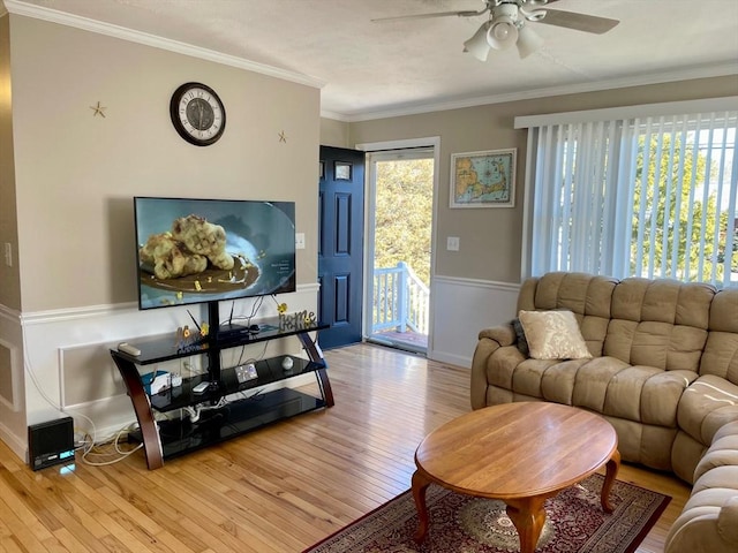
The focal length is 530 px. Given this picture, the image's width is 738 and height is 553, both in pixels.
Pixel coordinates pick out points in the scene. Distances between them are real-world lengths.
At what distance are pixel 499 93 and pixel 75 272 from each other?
348 centimetres

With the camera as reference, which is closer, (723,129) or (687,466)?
(687,466)

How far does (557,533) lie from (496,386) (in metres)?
1.26

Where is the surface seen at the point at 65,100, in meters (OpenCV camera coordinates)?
(-1.66, -0.96, 2.91)

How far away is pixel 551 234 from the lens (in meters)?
4.26

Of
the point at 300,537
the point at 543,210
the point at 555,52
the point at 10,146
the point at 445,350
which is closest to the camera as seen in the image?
the point at 300,537

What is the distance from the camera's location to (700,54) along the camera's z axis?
331 cm

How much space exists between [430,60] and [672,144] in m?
1.78

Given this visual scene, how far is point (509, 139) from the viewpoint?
4.54 metres

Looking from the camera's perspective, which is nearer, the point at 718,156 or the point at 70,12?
the point at 70,12

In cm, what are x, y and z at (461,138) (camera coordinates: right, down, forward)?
(84, -125, 484)

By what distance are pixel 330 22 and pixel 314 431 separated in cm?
243

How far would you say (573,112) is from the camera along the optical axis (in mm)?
4086

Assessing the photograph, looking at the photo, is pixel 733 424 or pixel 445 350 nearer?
pixel 733 424

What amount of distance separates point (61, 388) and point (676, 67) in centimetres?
437

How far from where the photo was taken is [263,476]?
9.32 feet

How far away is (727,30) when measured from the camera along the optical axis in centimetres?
287

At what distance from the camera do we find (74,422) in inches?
122

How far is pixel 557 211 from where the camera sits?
4.22 m

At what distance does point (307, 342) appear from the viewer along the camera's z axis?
153 inches

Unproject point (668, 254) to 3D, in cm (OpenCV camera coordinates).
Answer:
(210, -16, 374)

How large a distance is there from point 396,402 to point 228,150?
2177mm

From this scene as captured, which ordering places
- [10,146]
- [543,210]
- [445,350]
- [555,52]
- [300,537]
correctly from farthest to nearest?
[445,350] > [543,210] > [555,52] > [10,146] > [300,537]
